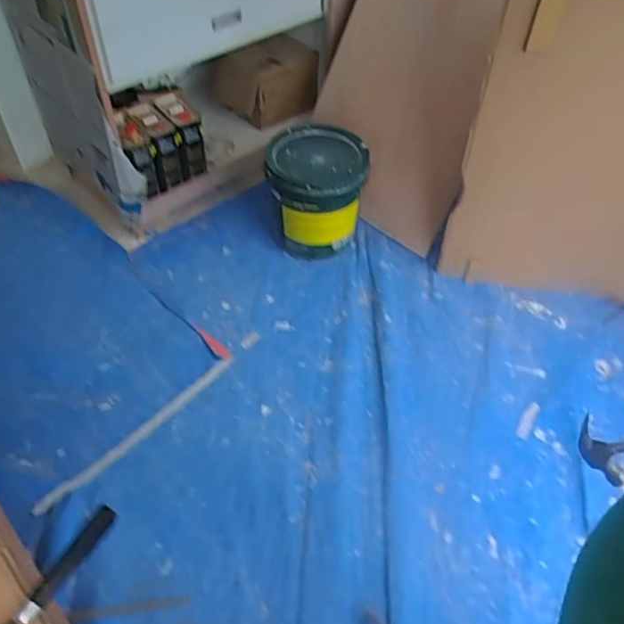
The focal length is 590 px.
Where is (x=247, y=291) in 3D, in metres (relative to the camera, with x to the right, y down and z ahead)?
(-0.191, -0.062, 1.746)

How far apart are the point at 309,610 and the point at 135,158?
50.11 inches

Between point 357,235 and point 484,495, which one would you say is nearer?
point 484,495

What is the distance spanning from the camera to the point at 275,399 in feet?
4.96

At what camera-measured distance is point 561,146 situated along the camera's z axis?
1362 mm

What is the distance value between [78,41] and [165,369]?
855 mm

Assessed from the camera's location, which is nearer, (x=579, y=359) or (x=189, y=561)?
(x=189, y=561)

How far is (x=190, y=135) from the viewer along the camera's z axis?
1.83m

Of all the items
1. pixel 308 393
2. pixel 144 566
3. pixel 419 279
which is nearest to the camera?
pixel 144 566

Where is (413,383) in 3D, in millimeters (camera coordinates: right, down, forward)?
(261, 183, 1526)

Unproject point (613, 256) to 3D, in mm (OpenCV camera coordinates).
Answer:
(830, -154, 1588)

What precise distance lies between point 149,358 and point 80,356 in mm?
187

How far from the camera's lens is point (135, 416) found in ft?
4.86

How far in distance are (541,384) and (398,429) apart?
40.7 cm

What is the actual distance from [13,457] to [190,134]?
1.04m

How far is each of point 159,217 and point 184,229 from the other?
96 millimetres

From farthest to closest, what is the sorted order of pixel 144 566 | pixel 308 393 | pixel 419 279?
pixel 419 279, pixel 308 393, pixel 144 566

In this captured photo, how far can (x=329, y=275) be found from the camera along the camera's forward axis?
1.76m

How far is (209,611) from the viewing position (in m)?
1.22

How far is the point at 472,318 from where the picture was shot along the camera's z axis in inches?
65.18

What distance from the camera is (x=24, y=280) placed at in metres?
1.75

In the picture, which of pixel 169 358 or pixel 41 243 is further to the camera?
pixel 41 243

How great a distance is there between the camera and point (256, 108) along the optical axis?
2048mm
